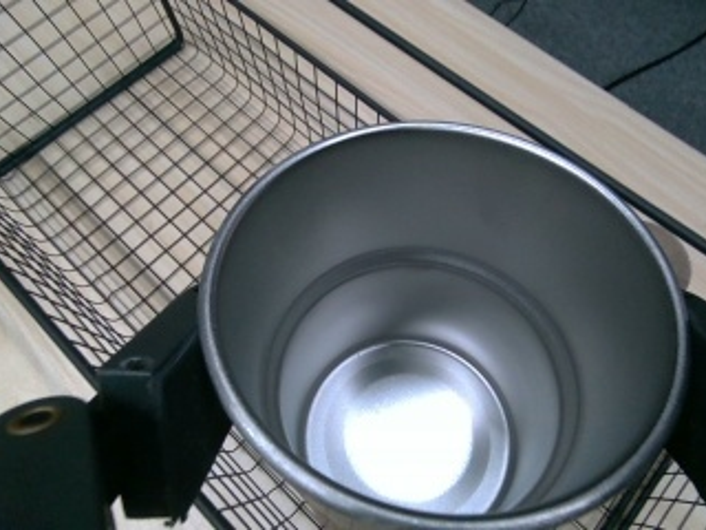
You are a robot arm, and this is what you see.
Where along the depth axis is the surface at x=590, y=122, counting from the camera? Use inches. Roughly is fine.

Depth: 11 inches.

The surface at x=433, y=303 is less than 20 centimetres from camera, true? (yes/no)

yes

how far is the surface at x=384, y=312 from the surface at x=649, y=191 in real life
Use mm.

About 225 millimetres, straight-line.

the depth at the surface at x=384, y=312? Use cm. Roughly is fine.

Approximately 12 centimetres.

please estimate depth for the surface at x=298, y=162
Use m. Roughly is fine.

It's 0.08 metres away.

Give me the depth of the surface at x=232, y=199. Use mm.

About 274 millimetres from the camera.

